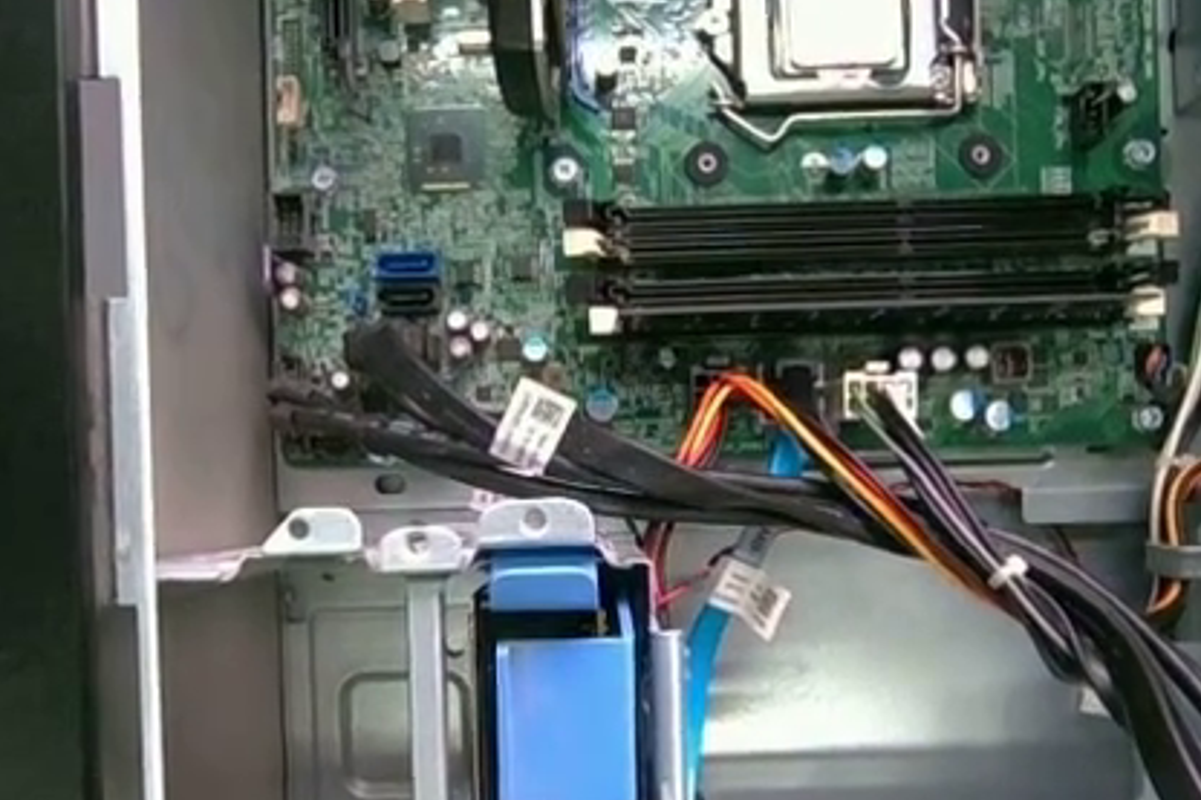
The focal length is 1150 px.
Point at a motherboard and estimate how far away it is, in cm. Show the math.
Location: (659, 96)
Opposite edges: (269, 131), (1162, 131)
Apparent size = 1162 − 269 = 893 px
Actual size ≈ 24.6 cm
Depth = focal length × actual size / apparent size = 1150 × 24.6 / 893 = 31.7 cm
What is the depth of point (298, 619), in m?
0.331
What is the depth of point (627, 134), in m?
0.313
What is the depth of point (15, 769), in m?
0.159
